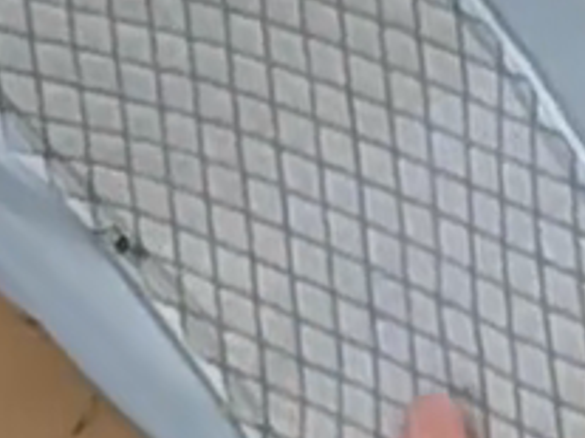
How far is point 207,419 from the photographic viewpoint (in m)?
0.613

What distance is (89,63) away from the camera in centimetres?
58.2

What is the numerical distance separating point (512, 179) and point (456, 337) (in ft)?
0.176

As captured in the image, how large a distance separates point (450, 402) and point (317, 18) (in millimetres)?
131

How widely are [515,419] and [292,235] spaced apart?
0.097 metres

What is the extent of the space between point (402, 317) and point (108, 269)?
0.098 m

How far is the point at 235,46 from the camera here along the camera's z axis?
598mm

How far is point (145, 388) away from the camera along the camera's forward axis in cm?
61.4

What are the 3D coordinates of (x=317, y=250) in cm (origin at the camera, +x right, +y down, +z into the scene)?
(0.8, 1.0, 61.6)

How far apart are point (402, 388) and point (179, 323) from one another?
77 mm

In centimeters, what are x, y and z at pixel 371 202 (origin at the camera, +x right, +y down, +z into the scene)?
(2.6, -0.6, 61.4)

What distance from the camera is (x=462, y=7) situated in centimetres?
60.0

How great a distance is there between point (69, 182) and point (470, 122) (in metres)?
0.132

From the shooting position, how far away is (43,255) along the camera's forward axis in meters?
0.606

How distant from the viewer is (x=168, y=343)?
61.4cm

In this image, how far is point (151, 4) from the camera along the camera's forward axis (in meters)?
0.579

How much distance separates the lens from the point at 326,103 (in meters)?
0.610

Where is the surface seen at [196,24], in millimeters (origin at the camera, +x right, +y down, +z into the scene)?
(-31, -63, 590)
